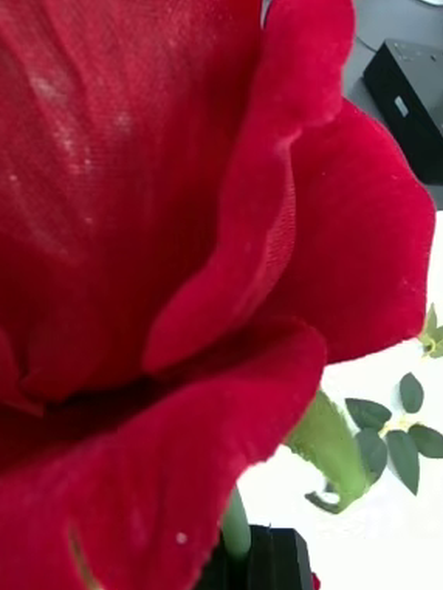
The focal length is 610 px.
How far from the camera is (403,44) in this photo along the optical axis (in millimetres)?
2286

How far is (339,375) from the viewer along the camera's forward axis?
604 millimetres

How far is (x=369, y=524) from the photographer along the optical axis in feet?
1.746

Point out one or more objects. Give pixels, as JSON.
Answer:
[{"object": "red rose", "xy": [101, 132]}]

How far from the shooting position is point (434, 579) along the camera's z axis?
528 millimetres

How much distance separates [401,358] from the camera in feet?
2.121
